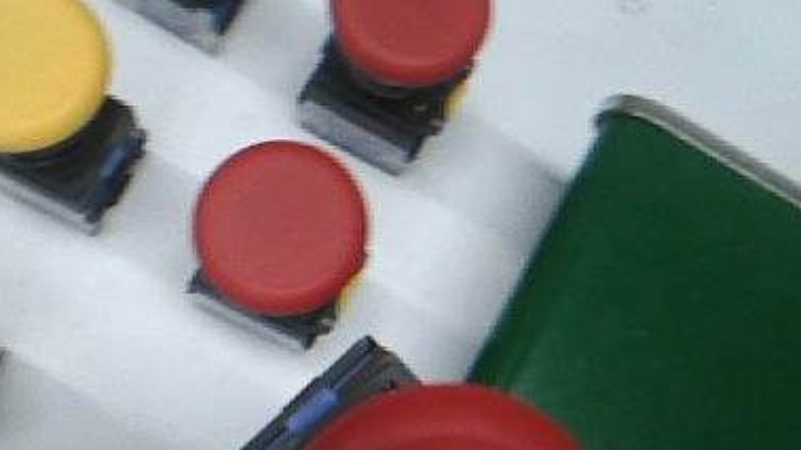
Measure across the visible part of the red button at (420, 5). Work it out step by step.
Actual size ~ 3.6 cm
Opposite edges: (332, 5), (489, 5)
Apparent size = 489 - 332 = 157 px
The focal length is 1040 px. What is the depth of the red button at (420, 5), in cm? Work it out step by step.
Depth = focal length * actual size / apparent size = 1040 * 3.6 / 157 = 23.8 cm
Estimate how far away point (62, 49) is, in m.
0.22
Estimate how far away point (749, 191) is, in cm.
25.2
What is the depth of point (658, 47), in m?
0.33
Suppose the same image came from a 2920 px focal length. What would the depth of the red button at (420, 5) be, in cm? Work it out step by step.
Depth = focal length * actual size / apparent size = 2920 * 3.6 / 157 = 67.0 cm
